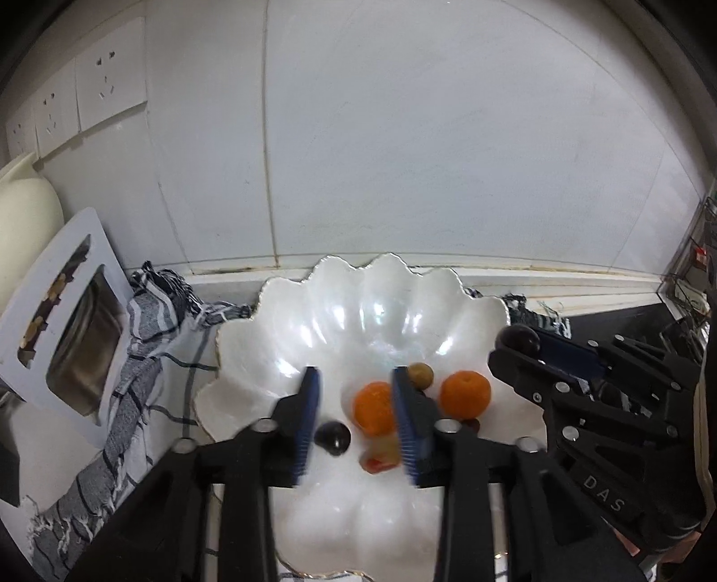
(1) How far off is point (224, 315) from whoever took this picture?
a) 43.3 centimetres
b) 26.7 centimetres
c) 16.4 centimetres
d) 10.1 centimetres
Solution: b
(2) What's the depth to point (303, 213)?
a) 112.4 centimetres
b) 11.9 centimetres
c) 25.1 centimetres
d) 53.2 centimetres
Solution: c
(3) At what distance from the camera does point (519, 169) appear?
a) 23.0 centimetres
b) 45.9 centimetres
Solution: a
(4) How far from point (519, 169) is point (399, 281)?
a) 11.5 centimetres
b) 18.4 centimetres
Solution: b
(5) What's the distance from my viewpoint to point (213, 240)?
a) 14.6 centimetres
b) 25.6 centimetres
c) 44.8 centimetres
d) 8.3 centimetres
Solution: b
